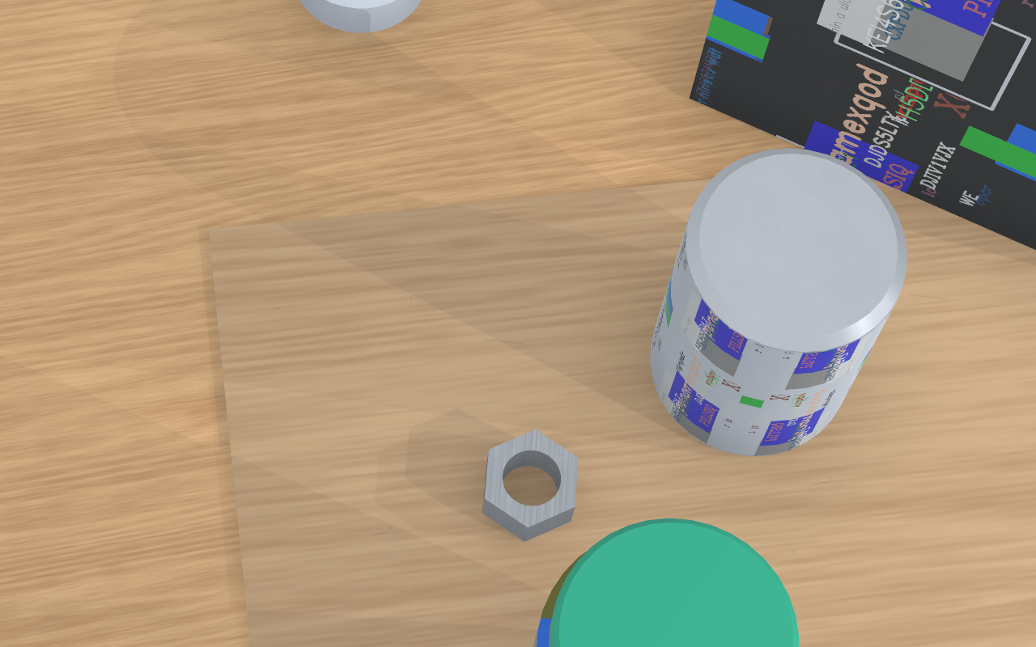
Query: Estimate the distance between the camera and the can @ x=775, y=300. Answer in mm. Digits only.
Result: 779
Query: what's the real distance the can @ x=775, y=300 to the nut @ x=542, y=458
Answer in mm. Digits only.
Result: 123
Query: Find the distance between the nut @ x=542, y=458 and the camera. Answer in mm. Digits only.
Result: 858
